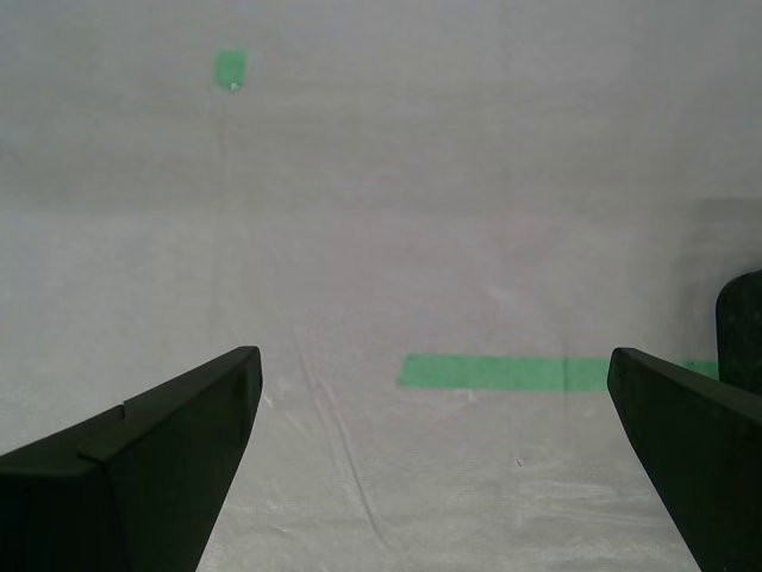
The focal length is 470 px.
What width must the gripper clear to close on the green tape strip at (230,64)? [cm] 1.9 cm
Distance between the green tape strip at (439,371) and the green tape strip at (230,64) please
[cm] 23.3 cm
